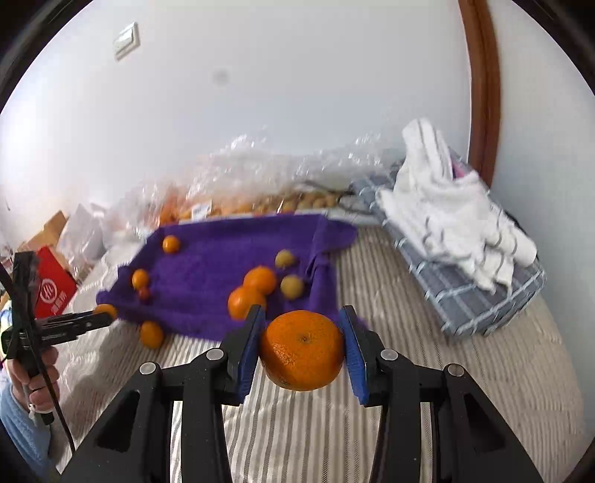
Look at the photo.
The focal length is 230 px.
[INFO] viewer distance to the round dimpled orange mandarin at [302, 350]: 9.1 cm
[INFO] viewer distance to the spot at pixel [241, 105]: 39.2 cm
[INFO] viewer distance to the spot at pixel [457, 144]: 40.0 cm
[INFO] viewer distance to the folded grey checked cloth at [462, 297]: 19.8 cm
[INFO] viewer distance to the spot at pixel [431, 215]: 24.4 cm
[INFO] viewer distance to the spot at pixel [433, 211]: 24.3 cm
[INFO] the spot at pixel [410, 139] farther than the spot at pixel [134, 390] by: 23.2 cm
